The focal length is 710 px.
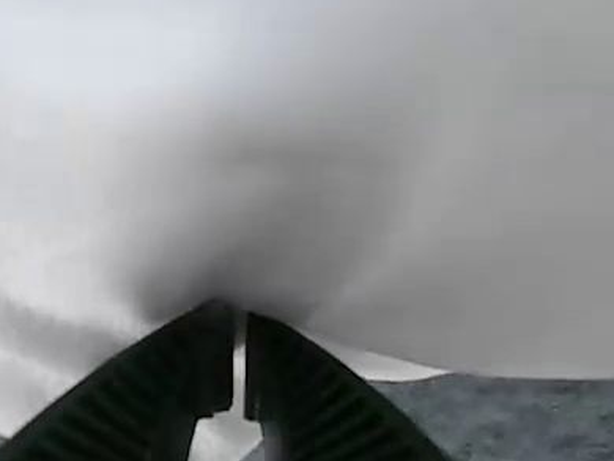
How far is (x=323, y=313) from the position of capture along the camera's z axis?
0.138 m

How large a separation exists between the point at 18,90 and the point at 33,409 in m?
0.090

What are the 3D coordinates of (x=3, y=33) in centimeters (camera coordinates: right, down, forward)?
(-4.2, -2.7, 9.7)

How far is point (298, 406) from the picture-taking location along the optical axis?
4.16 inches

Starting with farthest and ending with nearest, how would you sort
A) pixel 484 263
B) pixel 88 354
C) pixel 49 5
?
pixel 88 354 → pixel 484 263 → pixel 49 5

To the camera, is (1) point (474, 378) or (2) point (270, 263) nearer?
(2) point (270, 263)

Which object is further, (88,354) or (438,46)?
(88,354)

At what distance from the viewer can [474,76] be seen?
98 mm

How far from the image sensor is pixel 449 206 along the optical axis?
118mm

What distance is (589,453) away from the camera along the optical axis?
0.173 m

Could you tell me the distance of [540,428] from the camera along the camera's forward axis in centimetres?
16.6

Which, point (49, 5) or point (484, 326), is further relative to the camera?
point (484, 326)

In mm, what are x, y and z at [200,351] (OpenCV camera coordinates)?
(-18, 20, 119)

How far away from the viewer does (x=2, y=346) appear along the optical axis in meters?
0.148

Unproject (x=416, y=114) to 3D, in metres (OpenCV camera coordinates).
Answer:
(0.016, -0.017, 0.103)

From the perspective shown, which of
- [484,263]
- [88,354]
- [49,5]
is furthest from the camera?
[88,354]

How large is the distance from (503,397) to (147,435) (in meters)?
0.088

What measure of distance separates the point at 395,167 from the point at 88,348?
0.254ft

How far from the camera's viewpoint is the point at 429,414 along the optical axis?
16.3cm

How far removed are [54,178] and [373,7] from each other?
5.8cm

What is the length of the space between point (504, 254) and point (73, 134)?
0.075 metres

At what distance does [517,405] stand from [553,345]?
2.2cm

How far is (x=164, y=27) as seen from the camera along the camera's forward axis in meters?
0.095
